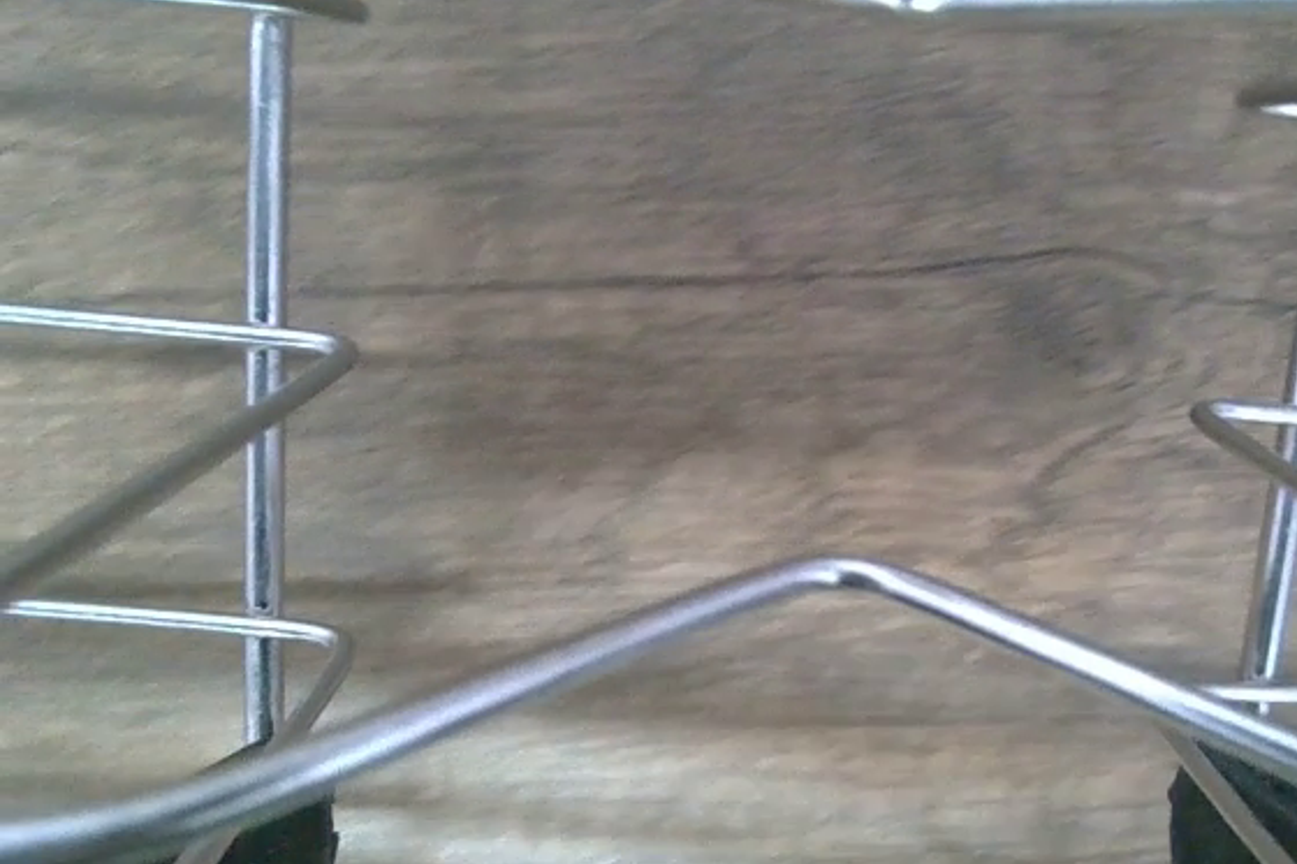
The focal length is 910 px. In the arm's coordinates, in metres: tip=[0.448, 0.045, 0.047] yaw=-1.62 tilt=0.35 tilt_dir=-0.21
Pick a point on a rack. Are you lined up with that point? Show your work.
Rack: pixel (188, 818)
Going straight down, the gripper lands at: (738, 696)
Gap right in the image ≈ -0.046 m
Gap up in the image ≈ 0.008 m (as if seen from straight overhead; perspective puts the point's pixel below the landing spot)
Image right, in the arm's axes = (cos(yaw), sin(yaw)) = (cos(-1.62), sin(-1.62)) = (-0.049, -0.999)
Image up, in the arm's axes = (-sin(yaw), cos(yaw)) = (0.999, -0.049)
Move = gap right × image right + gap up × image up = -0.046 × (-0.049, -0.999) + 0.008 × (0.999, -0.049) = (0.010, 0.046) m
Goal = tip + move = (0.448, 0.045) + (0.010, 0.046) = (0.458, 0.091) m
Length of the move = √(0.010² + 0.046²) = 0.047 m
Lined up (within 0.02 m)? 0.047 ≥ 0.02, so no
